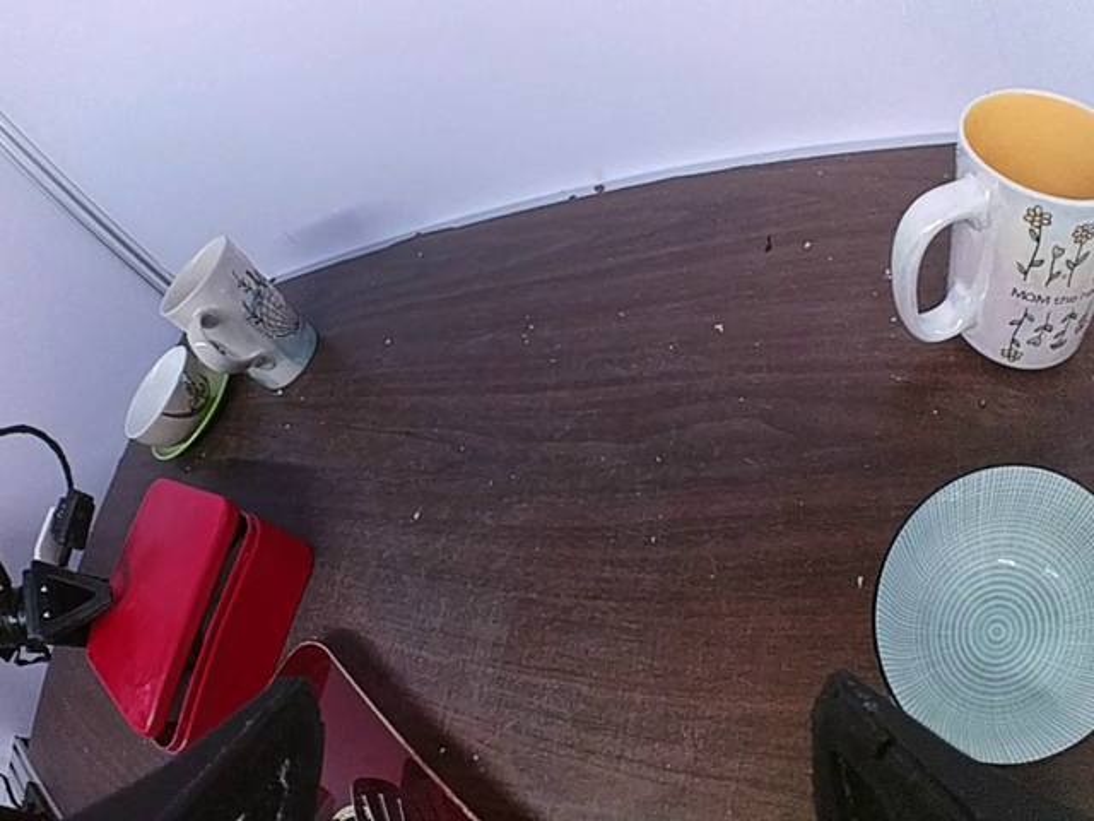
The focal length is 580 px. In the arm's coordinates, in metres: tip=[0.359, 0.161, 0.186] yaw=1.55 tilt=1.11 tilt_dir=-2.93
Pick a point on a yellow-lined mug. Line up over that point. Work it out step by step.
Yellow-lined mug: pixel (1016, 204)
Where the gripper would land: (730, 744)
Offset right in the image ~ 0.171 m
Offset up in the image ~ 0.153 m
Image right, in the arm's axes = (cos(yaw), sin(yaw)) = (cos(1.55), sin(1.55)) = (0.021, 1.000)
Image up, in the arm's axes = (-sin(yaw), cos(yaw)) = (-1.000, 0.021)
Move = offset right * image right + offset up * image up = 0.171 * (0.021, 1.000) + 0.153 * (-1.000, 0.021) = (-0.149, 0.174) m
New position = tip + move = (0.359, 0.161) + (-0.149, 0.174) = (0.210, 0.335) m
Length of the move = sqrt((-0.149)**2 + 0.174**2) = 0.229 m
Already lined up (within 0.02 m)? 0.229 >= 0.02, so no
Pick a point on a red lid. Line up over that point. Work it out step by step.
Red lid: pixel (183, 529)
Where the gripper would land: (730, 744)
Offset right in the image ~ -0.348 m
Offset up in the image ~ 0.134 m
Image right, in the arm's axes = (cos(yaw), sin(yaw)) = (cos(1.55), sin(1.55)) = (0.021, 1.000)
Image up, in the arm's axes = (-sin(yaw), cos(yaw)) = (-1.000, 0.021)
Move = offset right * image right + offset up * image up = -0.348 * (0.021, 1.000) + 0.134 * (-1.000, 0.021) = (-0.141, -0.345) m
New position = tip + move = (0.359, 0.161) + (-0.141, -0.345) = (0.218, -0.184) m
Length of the move = sqrt((-0.141)**2 + (-0.345)**2) = 0.373 m
Already lined up (within 0.02 m)? 0.373 >= 0.02, so no
